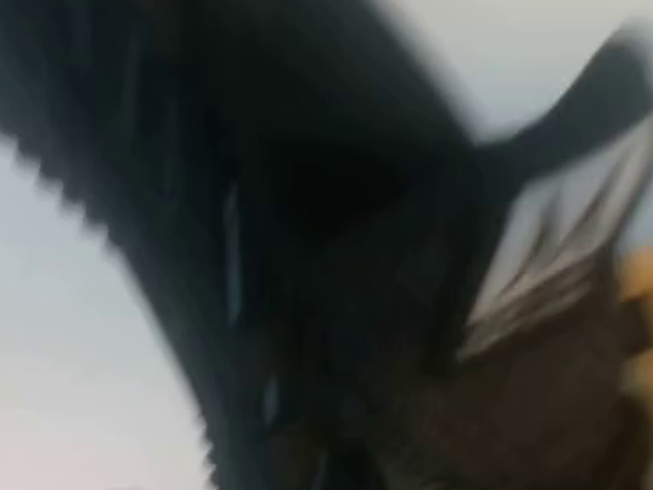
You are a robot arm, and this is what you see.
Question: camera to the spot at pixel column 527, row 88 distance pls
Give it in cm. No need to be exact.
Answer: Roughly 57 centimetres.

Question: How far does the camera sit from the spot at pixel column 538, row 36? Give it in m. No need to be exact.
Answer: Maybe 0.59 metres.

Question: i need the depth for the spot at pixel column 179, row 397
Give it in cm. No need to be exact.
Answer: 46 centimetres.

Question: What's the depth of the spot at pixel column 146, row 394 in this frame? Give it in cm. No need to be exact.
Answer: Looks like 46 centimetres.

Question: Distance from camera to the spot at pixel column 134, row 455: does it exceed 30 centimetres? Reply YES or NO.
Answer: YES.

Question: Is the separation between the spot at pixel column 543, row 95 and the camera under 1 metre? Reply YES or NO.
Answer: YES.

